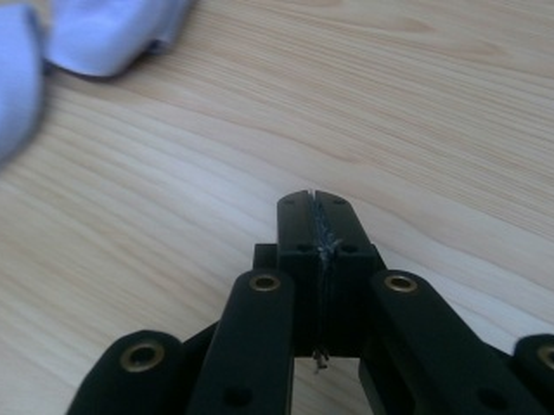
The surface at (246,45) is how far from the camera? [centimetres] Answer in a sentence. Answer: The surface at (246,45) lies at roughly 18.7 cm from the camera.
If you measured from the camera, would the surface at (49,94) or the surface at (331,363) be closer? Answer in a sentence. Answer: Between the surface at (49,94) and the surface at (331,363), the one that comes first in depth is the surface at (331,363).
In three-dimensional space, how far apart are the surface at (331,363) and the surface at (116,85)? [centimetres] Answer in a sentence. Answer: The distance separating the surface at (331,363) and the surface at (116,85) is roughly 15.3 cm.
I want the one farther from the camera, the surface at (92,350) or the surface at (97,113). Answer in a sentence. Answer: Comparing the surface at (92,350) with the surface at (97,113), the object at greater depth is the surface at (97,113).
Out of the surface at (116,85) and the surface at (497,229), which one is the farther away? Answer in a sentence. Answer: Looking at the surface at (116,85) and the surface at (497,229), the one further back is the surface at (116,85).
